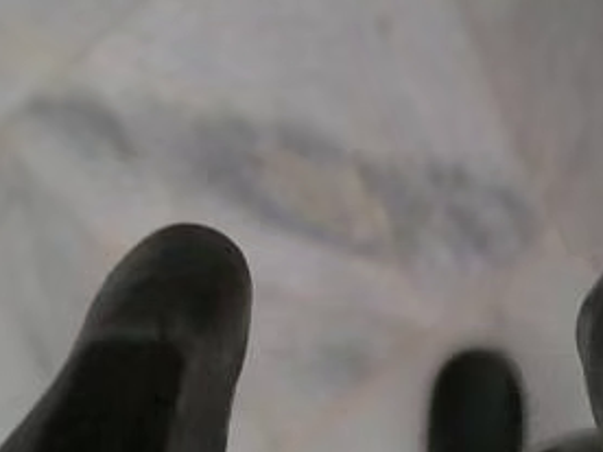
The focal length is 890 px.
point [320, 14] depth:
65.4 centimetres
distance camera to point [490, 407]:
60.6 centimetres
point [322, 167] z-depth:
64.8 centimetres
direct distance point [322, 167]–point [320, 14]:
11.3 centimetres
point [9, 450] camera range:
6.7 centimetres
